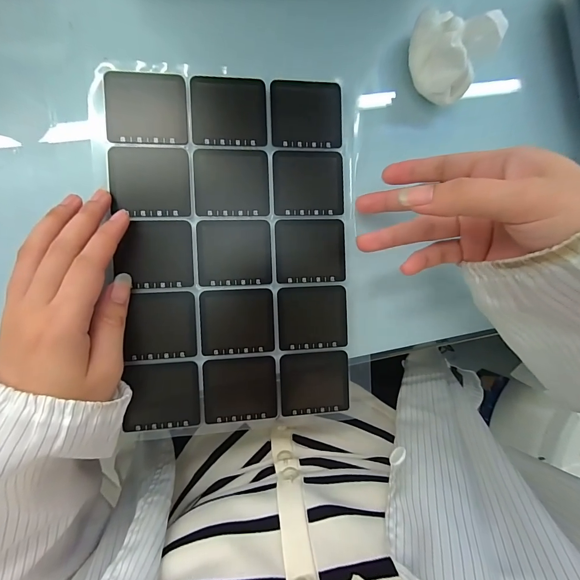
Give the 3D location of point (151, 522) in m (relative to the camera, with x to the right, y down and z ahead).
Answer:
(-0.107, 0.179, 0.252)

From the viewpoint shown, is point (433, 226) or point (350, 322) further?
point (350, 322)

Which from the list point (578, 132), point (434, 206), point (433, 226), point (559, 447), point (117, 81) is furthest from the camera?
point (559, 447)

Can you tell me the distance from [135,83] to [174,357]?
202 mm

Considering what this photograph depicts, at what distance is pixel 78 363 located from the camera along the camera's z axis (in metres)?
0.194

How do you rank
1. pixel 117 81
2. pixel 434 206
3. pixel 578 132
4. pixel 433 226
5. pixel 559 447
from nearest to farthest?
1. pixel 434 206
2. pixel 433 226
3. pixel 117 81
4. pixel 578 132
5. pixel 559 447

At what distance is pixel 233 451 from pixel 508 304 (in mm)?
290

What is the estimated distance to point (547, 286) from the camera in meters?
0.169

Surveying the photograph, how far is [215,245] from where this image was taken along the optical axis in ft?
0.816

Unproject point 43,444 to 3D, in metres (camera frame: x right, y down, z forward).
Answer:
(-0.133, 0.083, 0.177)

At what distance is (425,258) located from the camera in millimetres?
219

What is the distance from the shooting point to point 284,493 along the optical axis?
0.261m

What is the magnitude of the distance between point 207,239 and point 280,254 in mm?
57

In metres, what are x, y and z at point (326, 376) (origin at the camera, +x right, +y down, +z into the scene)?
(0.030, 0.070, 0.267)

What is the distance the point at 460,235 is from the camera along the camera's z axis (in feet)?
0.706

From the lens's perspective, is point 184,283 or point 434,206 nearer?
point 434,206

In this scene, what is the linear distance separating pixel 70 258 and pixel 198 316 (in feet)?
0.295

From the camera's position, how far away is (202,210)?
9.70 inches

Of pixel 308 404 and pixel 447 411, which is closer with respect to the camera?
pixel 308 404

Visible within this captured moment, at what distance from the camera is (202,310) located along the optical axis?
9.78 inches

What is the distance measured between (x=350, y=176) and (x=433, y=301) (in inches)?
4.90

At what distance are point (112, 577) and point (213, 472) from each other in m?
0.132

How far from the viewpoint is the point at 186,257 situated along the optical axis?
0.245 metres
